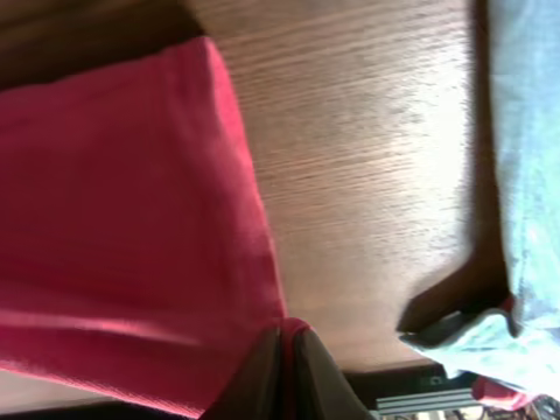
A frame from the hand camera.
Depth reading at the shirt near [78, 222]?
0.160 metres.
Depth reading at the spot at [366, 326]?
0.253 metres.
Depth reading at the spot at [209, 335]?
0.189 metres.
Depth reading at the spot at [286, 315]?
0.237 metres.
Depth reading at the spot at [204, 56]?
0.111 metres.
